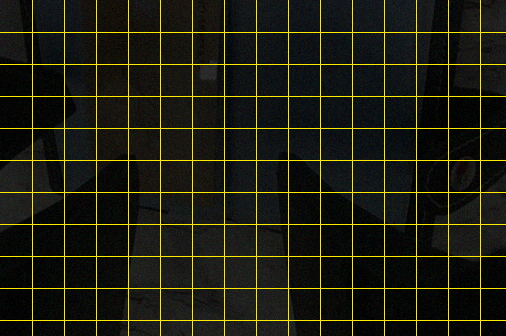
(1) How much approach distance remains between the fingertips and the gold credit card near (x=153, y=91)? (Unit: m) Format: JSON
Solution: {"result_m": 0.039}
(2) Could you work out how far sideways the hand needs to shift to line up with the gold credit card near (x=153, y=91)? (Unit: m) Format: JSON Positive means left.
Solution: {"left_m": 0.020}
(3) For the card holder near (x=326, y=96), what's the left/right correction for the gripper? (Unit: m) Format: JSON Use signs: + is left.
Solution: {"left_m": -0.038}
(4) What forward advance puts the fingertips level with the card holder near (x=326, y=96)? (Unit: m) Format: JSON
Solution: {"result_m": 0.024}
